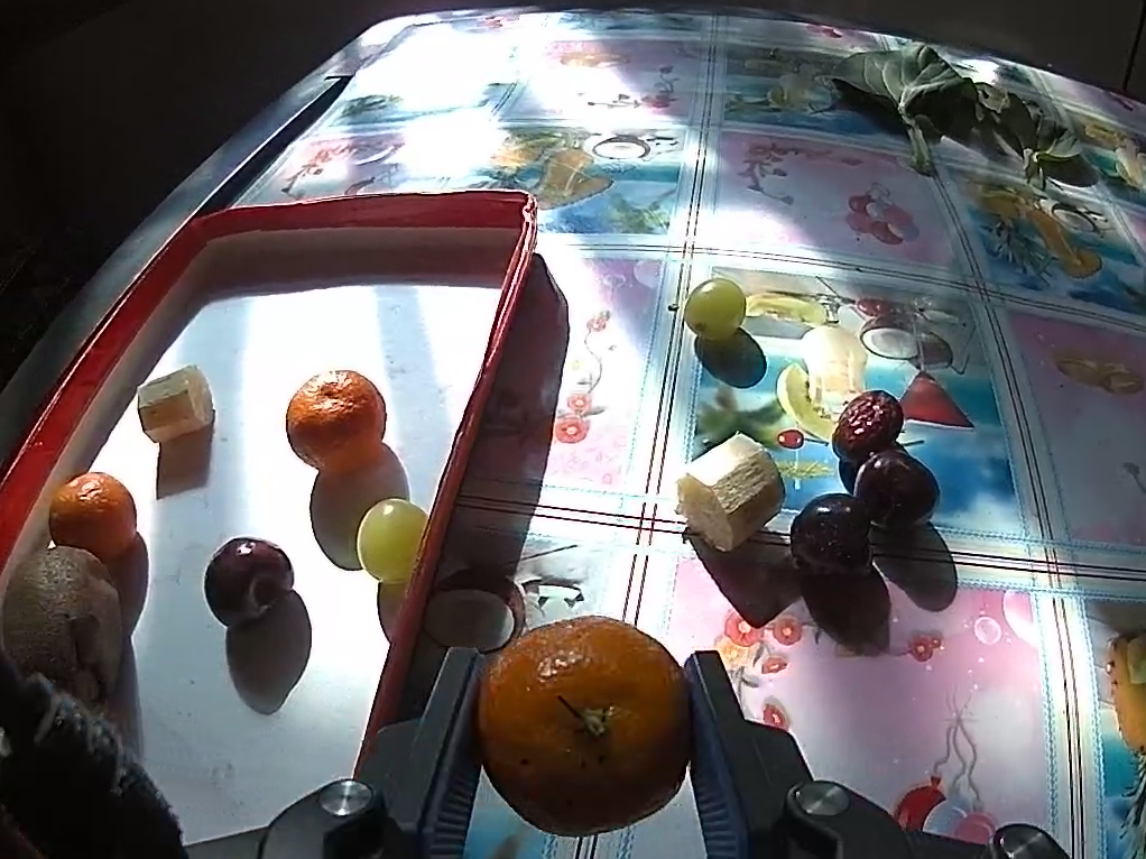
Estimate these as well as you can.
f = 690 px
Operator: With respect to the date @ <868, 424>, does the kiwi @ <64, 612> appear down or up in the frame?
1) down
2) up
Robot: 1
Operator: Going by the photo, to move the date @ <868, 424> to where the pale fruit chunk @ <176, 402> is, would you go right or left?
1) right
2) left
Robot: 2
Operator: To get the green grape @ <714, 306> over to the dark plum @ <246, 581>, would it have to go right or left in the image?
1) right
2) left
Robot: 2
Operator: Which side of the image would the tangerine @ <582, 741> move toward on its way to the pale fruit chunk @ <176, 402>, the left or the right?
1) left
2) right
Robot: 1
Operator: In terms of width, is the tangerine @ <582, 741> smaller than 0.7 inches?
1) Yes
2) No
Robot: 2
